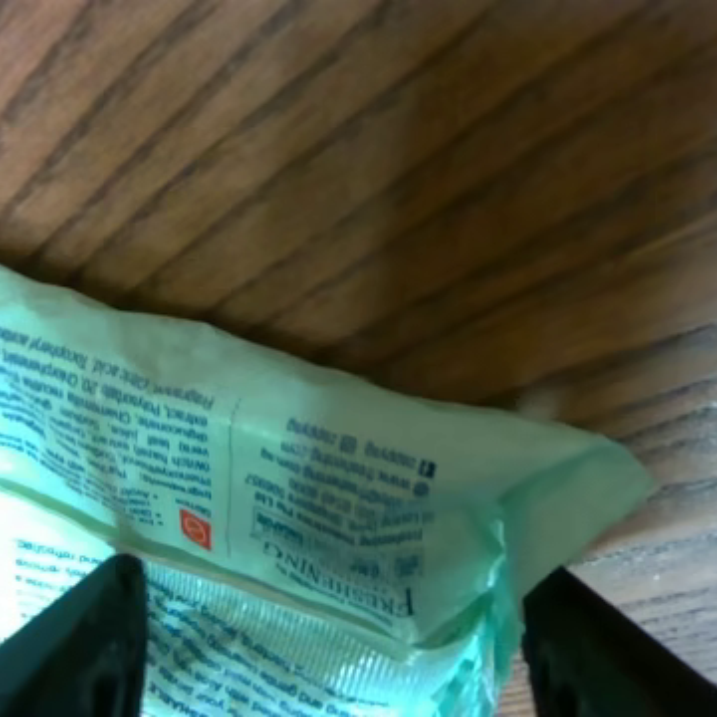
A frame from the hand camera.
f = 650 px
wrist-cam end effector alignment to the green packet at column 36, row 431	Left by 4.6 cm / up by 2.2 cm
TCP approach distance the green packet at column 36, row 431	0.9 cm
